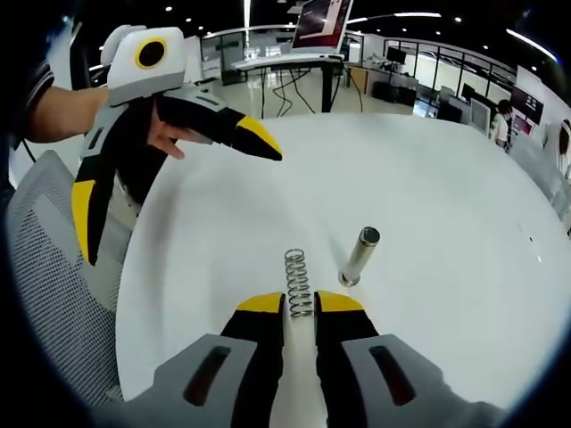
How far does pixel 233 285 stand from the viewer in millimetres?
132

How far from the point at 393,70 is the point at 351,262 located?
18.150ft

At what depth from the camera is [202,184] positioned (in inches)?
8.93

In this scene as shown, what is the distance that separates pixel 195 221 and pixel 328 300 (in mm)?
154

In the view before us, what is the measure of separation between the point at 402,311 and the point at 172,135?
278mm

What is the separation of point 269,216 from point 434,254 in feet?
0.543

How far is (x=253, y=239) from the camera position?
0.163 m

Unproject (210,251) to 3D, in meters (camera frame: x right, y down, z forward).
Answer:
(-0.074, 0.036, 0.154)

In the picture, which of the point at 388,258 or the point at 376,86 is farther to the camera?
the point at 376,86

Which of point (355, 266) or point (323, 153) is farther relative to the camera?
point (323, 153)

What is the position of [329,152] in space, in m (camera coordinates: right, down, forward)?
(0.054, -0.089, 0.269)

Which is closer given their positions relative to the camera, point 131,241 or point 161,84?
point 161,84

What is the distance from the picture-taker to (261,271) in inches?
5.55

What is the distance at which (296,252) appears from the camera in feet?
0.500

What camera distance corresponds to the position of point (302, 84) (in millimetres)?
3497

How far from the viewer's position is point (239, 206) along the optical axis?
0.194 m

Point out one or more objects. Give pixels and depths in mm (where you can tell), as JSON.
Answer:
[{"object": "spring", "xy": [296, 279], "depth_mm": 132}, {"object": "pin", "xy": [359, 255], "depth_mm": 104}, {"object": "grey mesh chair", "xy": [53, 268]}]

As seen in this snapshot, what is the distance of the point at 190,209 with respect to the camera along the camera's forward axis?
19.5 cm
